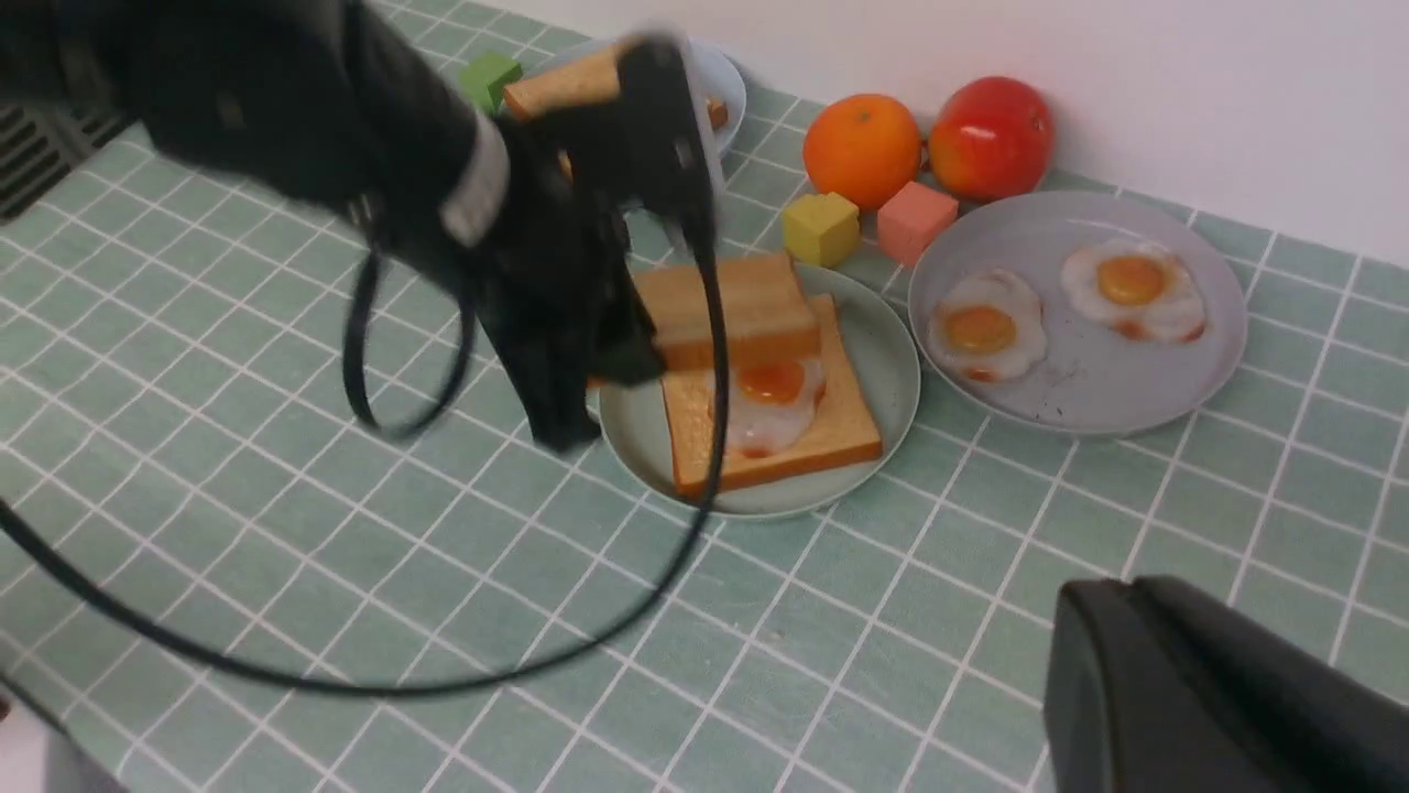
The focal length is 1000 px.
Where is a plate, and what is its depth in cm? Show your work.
Position in the image: (1113, 387)
Edges: (908, 313), (1246, 313)
Size in pixels = 1246 − 908 = 338 px
True size ≈ 18.8 cm
Distance from the camera = focal length × true size ÷ size in pixels = 1000 × 18.8 ÷ 338 = 55.6 cm
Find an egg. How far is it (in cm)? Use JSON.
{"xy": [1127, 282], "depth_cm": 59.8}
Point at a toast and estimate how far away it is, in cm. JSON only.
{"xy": [839, 442], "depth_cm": 54.0}
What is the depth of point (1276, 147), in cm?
57.4
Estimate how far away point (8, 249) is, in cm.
80.1
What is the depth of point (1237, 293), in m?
0.574
